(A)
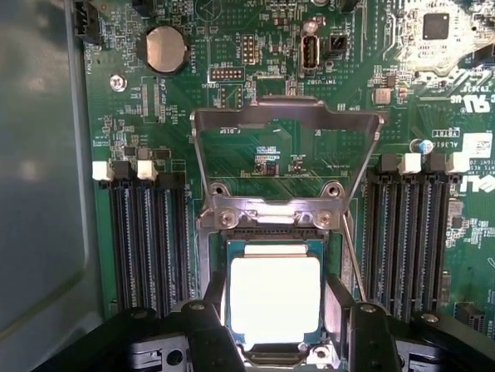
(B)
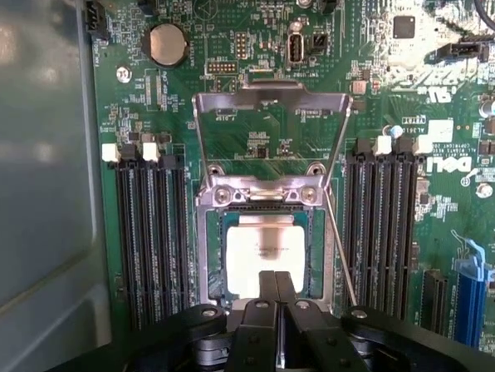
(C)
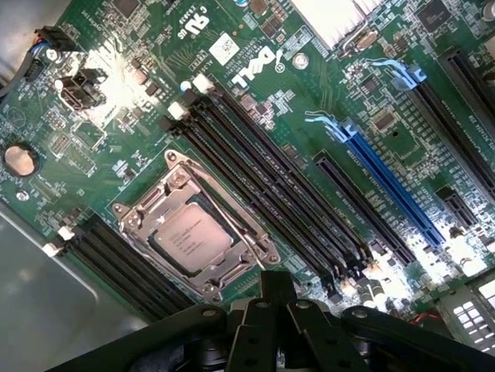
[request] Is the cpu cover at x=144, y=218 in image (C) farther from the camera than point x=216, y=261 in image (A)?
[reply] yes
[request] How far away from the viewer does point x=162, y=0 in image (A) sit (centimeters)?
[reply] around 14.9 centimetres
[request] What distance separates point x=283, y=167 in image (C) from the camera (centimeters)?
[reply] around 19.1 centimetres
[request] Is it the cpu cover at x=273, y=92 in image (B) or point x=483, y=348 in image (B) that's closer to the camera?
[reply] the cpu cover at x=273, y=92 in image (B)
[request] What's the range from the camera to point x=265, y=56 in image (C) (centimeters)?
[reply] around 17.5 centimetres
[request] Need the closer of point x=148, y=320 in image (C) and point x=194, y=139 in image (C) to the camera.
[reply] point x=194, y=139 in image (C)
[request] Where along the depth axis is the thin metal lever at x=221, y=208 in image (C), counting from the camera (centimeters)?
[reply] around 20.6 centimetres
